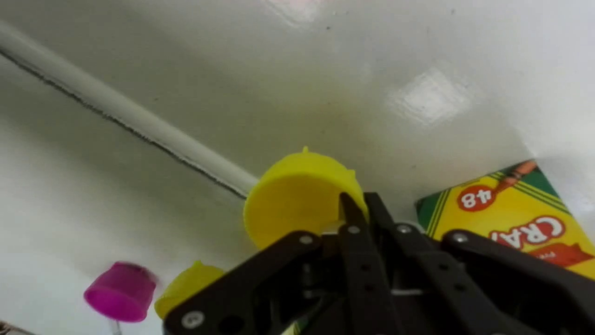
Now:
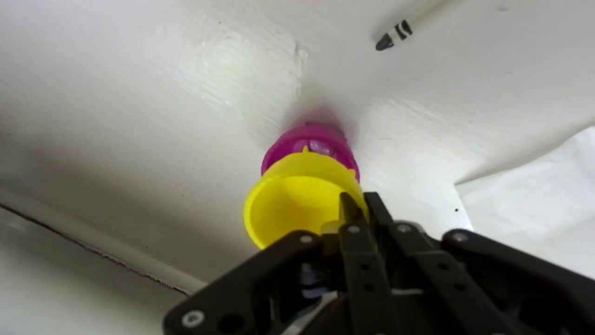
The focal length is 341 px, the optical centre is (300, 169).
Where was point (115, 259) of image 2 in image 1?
[68, 95]
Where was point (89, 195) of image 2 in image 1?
out of view
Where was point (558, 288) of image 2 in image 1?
on the gripper
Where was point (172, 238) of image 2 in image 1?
[155, 61]
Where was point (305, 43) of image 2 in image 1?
out of view
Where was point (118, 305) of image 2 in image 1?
[74, 176]
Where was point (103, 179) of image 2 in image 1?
out of view
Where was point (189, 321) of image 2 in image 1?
on the gripper
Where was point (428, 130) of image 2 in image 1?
out of view
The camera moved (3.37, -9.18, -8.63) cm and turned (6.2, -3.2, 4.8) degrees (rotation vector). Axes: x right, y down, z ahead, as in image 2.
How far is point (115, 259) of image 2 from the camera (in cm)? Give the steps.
Same point in image 1: (68, 95)
Lens distortion: small
With the camera's turn undone = (68, 95) rotated by (-6.2, 3.2, -4.8) degrees = (94, 153)
Parallax in y = 153 - 259 = -106 px
Pixels from centre = 153 - 169 = -16 px
Depth = (focal length · move down - pixels from centre · move ahead) / parallax = (341 · (-9.18) - (-16) · (-8.63)) / (-106) = (-3130.38 - 138.08) / (-106) = -3268.46 / (-106) = 30.8 cm
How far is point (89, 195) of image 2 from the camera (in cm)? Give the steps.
Same point in image 1: out of view, so can't triangulate
Estimated depth ≈ 27.7 cm
